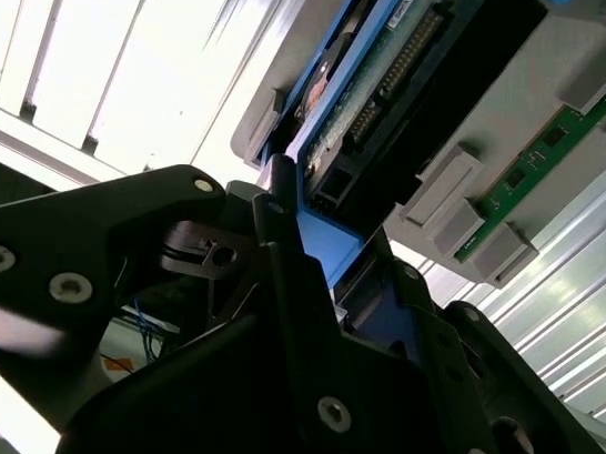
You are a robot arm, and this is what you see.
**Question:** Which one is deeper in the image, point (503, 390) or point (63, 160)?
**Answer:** Point (63, 160), by depth.

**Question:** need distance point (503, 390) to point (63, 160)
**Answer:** Straight line: 27.5 centimetres.

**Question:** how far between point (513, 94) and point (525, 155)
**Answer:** Estimated: 3.8 centimetres.

